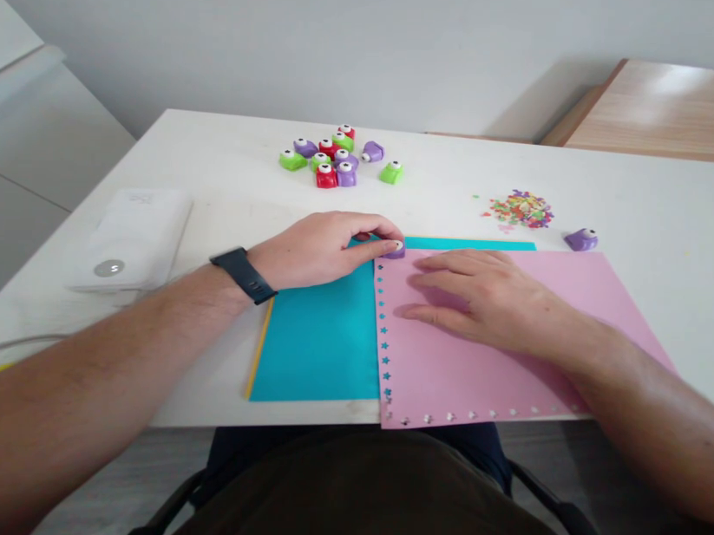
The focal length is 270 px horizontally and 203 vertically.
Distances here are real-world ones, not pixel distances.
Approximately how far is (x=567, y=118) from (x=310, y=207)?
36.28 inches

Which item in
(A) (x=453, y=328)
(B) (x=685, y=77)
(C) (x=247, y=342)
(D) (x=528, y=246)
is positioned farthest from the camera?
(B) (x=685, y=77)

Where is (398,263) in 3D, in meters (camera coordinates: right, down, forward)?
(0.047, -0.007, 0.298)

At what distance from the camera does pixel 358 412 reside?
238mm

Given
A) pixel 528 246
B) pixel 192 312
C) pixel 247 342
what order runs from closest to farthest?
pixel 192 312
pixel 247 342
pixel 528 246

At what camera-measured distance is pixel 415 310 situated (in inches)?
9.95

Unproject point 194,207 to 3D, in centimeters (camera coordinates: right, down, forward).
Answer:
(-18.7, -9.4, 32.6)

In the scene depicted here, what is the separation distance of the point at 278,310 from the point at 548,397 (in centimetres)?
26.9

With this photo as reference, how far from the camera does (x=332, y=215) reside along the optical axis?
0.750ft

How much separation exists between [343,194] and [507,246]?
0.23 meters

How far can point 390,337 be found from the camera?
264mm

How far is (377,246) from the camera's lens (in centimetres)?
26.0

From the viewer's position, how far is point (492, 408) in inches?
9.43

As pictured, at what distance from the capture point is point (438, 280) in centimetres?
24.0

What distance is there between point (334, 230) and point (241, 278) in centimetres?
8.3

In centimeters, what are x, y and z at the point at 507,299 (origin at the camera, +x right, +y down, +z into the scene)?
(11.6, 3.2, 20.0)

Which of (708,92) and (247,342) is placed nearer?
(247,342)

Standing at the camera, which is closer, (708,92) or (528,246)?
(528,246)

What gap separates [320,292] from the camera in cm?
28.5

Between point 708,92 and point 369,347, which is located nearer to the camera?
point 369,347

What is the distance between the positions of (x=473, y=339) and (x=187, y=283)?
22.7cm

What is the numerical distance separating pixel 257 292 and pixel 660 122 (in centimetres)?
121.4

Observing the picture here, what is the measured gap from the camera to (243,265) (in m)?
0.20
